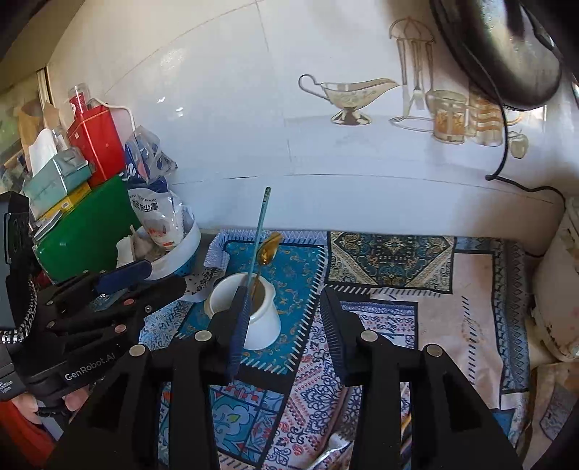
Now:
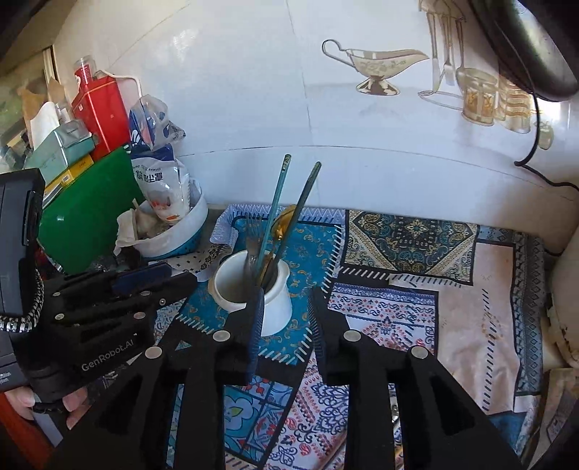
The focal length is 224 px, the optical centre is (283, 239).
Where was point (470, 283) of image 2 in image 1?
[450, 291]
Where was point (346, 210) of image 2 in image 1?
[328, 231]
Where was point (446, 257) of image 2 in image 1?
[424, 269]
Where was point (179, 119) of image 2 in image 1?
[171, 151]
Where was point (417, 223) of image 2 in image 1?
[395, 240]
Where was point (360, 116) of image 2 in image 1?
[336, 146]
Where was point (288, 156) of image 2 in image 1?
[269, 189]
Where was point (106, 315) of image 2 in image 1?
on the gripper
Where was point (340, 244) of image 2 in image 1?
[324, 263]
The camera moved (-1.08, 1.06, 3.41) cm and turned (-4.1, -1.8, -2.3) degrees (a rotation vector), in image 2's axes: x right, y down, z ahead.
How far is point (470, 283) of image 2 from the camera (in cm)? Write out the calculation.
In image 1: (450, 291)
Lens distortion: too large to triangulate
Depth ~ 27.1 cm
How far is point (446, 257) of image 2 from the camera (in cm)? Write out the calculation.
In image 1: (424, 269)
Lens distortion: too large to triangulate
Depth ~ 30.8 cm
